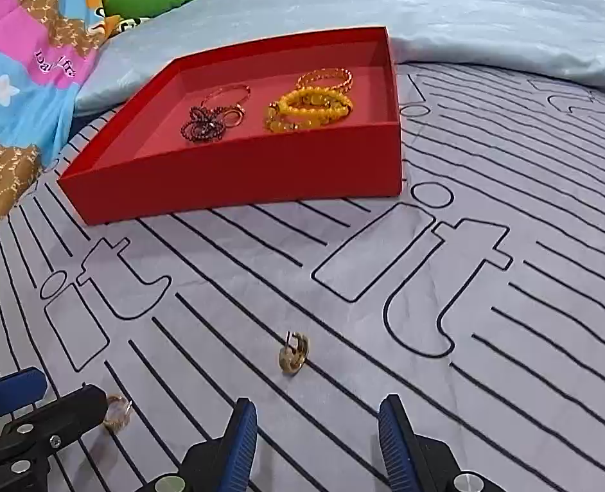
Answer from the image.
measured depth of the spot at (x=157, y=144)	353 millimetres
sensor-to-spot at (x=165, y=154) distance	227 millimetres
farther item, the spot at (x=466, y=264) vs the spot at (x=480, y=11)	the spot at (x=480, y=11)
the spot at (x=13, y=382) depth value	154 millimetres
